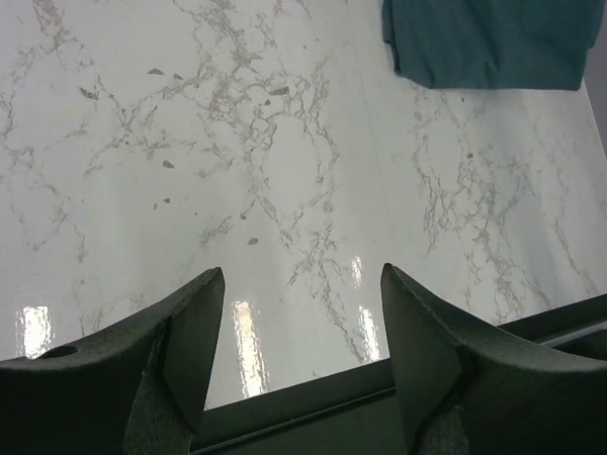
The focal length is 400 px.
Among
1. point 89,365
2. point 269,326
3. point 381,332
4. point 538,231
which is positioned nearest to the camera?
point 89,365

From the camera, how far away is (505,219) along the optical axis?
21.50 inches

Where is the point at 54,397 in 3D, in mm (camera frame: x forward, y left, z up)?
(51, 33, -22)

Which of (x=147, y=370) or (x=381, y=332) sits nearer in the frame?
(x=147, y=370)

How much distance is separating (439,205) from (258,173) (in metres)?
0.24

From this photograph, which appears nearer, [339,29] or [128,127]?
[128,127]

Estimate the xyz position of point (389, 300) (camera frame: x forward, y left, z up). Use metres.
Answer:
(0.137, -0.030, -0.025)

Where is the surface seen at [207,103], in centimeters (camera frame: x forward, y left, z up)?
(38.8, 9.4, 12.2)

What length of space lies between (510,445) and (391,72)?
0.51 metres

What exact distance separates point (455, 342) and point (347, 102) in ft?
1.38

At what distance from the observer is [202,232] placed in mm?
361

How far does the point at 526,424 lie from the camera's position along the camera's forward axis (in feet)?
0.18

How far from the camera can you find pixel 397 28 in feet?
1.60

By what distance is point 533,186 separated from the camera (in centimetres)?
59.1

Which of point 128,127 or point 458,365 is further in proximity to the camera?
point 128,127

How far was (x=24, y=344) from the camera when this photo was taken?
0.942ft

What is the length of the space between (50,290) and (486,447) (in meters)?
0.32

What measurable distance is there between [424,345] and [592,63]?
88.6 centimetres

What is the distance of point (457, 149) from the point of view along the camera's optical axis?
532 millimetres

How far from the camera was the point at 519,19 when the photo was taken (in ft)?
1.51

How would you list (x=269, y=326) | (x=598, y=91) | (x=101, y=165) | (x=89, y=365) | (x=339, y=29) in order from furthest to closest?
1. (x=598, y=91)
2. (x=339, y=29)
3. (x=269, y=326)
4. (x=101, y=165)
5. (x=89, y=365)

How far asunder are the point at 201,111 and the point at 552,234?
529 mm

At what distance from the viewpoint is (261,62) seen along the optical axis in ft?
1.39
